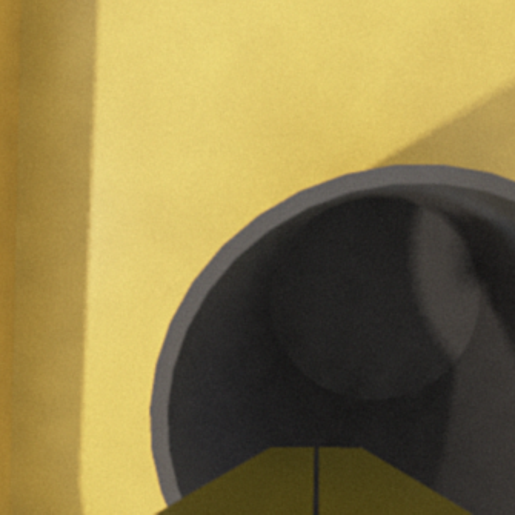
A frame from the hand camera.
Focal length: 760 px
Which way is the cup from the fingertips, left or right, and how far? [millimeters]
Right by 29 millimetres.
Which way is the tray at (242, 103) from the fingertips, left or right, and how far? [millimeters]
Left by 20 millimetres.
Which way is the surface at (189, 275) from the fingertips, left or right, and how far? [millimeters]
Left by 34 millimetres.
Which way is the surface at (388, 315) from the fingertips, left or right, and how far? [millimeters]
Right by 19 millimetres.
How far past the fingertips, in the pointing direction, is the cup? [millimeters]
81 millimetres.
